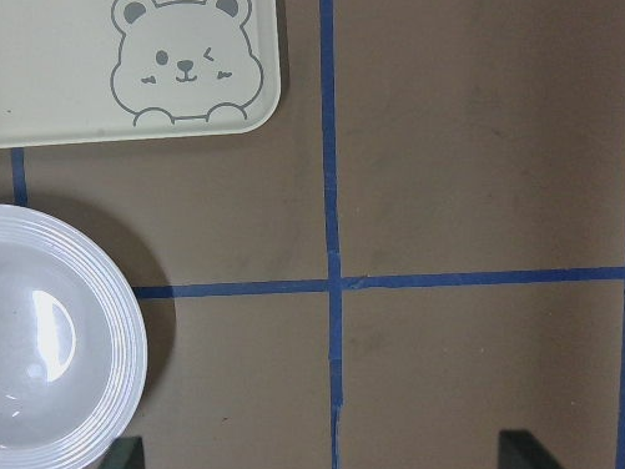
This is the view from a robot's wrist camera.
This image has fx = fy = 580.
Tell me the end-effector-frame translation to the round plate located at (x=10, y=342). 22.7 cm to the left, then 6.2 cm down, then 30.5 cm forward
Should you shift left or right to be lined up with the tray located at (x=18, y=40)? Left
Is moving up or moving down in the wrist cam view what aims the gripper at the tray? Up
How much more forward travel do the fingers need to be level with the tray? 29.9 cm
